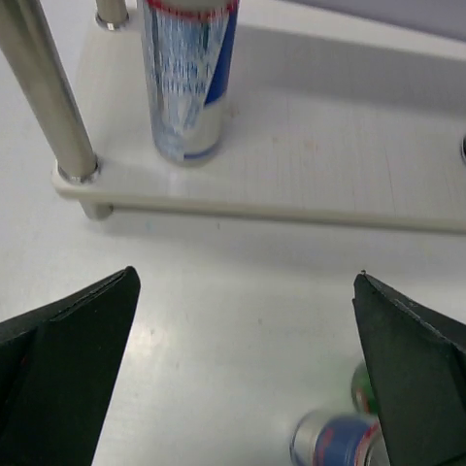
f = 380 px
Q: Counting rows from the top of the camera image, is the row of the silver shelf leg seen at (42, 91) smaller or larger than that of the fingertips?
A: smaller
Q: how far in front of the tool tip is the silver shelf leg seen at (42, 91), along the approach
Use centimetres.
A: 9.9 cm
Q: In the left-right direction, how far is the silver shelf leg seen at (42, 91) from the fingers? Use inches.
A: left 4.3 in
